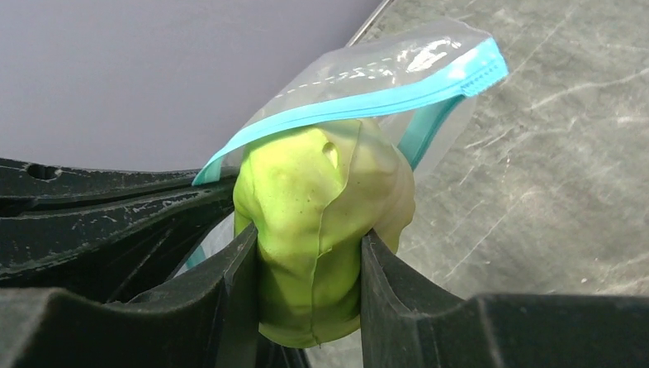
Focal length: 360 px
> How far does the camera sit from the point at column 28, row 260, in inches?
4.2in
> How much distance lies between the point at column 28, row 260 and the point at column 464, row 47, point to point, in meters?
0.149m
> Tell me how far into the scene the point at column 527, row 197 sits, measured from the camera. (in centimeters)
27.1cm
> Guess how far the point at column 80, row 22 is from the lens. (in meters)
0.381m
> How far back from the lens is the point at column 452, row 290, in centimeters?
28.8cm
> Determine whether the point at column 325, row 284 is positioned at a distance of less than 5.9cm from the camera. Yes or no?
no
